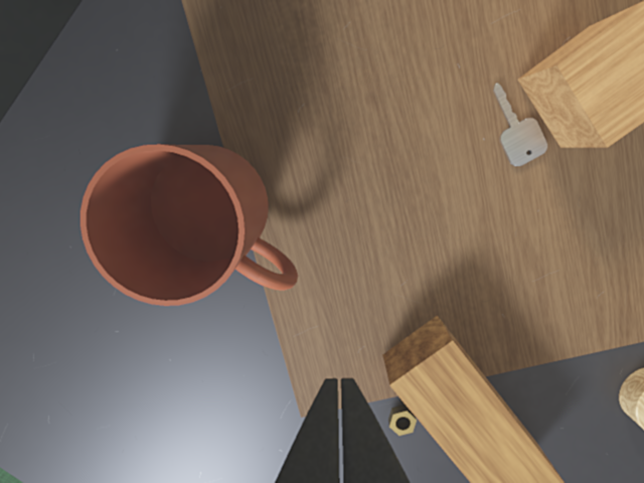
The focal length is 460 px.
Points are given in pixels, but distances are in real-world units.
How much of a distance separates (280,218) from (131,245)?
0.104 metres

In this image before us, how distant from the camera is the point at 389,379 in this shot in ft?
1.065

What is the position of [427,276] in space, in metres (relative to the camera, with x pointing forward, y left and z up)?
(0.351, -0.080, -0.027)

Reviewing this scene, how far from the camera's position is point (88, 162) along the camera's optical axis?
0.341 meters

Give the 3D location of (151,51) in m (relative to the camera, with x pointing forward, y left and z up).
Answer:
(0.324, 0.118, 0.131)

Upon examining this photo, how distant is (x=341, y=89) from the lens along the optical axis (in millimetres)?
325

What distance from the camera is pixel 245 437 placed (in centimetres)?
38.3

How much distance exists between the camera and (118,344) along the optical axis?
1.210ft

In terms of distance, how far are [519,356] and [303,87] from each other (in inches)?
10.42

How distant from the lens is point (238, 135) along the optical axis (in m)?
0.334

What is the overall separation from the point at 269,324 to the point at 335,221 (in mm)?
96

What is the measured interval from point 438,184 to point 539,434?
0.225 meters

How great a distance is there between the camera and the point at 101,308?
1.191ft

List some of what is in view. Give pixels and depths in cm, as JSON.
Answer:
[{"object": "mug", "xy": [178, 223], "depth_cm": 34.4}, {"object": "block", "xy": [464, 410], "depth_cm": 32.1}, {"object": "nut", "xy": [401, 426], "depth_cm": 37.3}, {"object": "key", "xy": [519, 134], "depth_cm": 32.5}]

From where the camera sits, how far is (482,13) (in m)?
0.313
